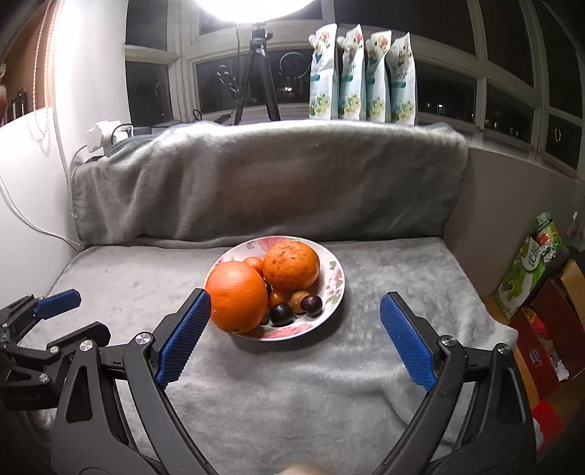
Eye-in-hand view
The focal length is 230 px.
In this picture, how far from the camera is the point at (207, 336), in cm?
23.5 cm
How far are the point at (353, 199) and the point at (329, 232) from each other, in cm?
7.0 cm
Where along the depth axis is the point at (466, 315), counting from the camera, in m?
0.218 m
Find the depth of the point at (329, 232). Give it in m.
0.377 m
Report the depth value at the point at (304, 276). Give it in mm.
257 mm
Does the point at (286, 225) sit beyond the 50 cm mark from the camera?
no
